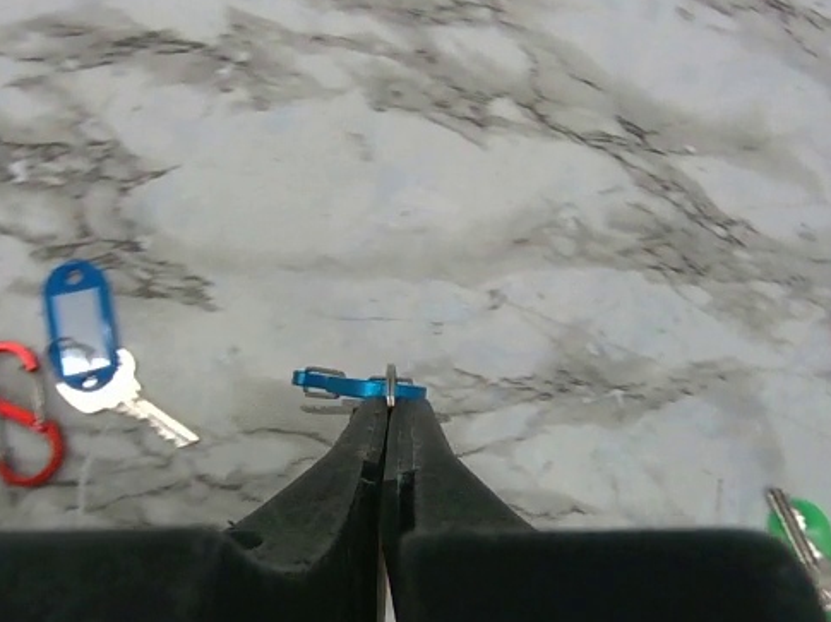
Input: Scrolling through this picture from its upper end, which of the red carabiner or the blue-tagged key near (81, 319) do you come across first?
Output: The blue-tagged key
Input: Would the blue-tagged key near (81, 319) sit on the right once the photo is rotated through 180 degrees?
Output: Yes
